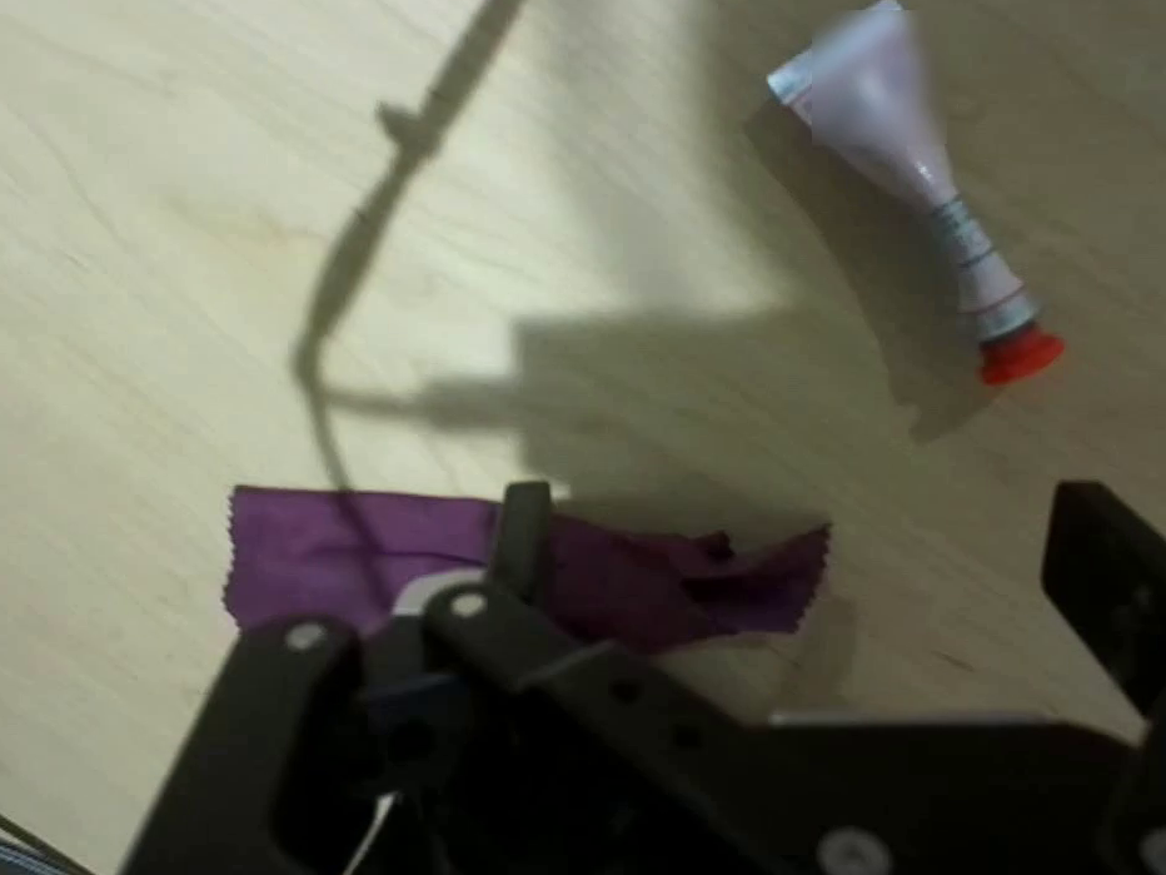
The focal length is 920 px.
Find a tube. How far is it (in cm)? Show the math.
Pixel: (920, 173)
Edges: (826, 33), (1060, 353)
Span in pixels = √((1060 − 826)² + (353 − 33)²) = 396 px
Physical span ≈ 8.1 cm
Distance = focal length × physical span / span in pixels = 920 × 8.1 / 396 = 18.8 cm
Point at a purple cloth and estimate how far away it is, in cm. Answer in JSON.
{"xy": [629, 588], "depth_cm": 23.3}
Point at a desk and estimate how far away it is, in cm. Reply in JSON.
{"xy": [139, 287], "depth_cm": 25.7}
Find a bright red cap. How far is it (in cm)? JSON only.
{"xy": [1020, 354], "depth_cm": 19.1}
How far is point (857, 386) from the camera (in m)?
0.215
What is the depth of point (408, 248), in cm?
23.2
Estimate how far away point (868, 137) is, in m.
0.182
